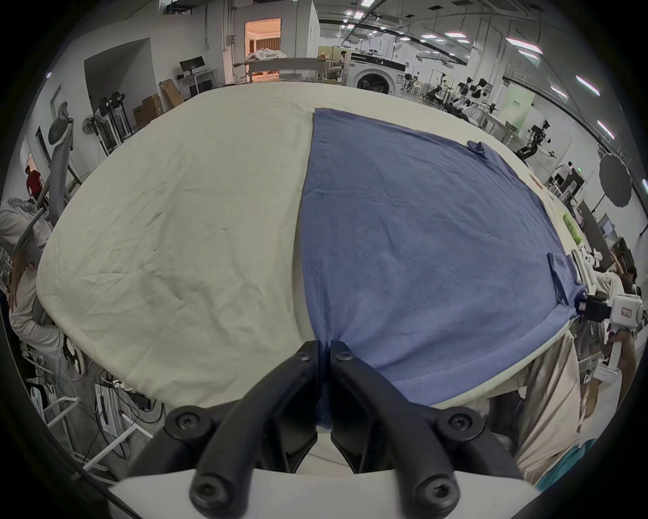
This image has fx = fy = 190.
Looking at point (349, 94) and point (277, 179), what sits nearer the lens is point (277, 179).
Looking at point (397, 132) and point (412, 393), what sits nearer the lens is point (412, 393).
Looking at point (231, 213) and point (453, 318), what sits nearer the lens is point (453, 318).
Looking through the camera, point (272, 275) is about 155 mm away.
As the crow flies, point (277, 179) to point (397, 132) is 298 mm.
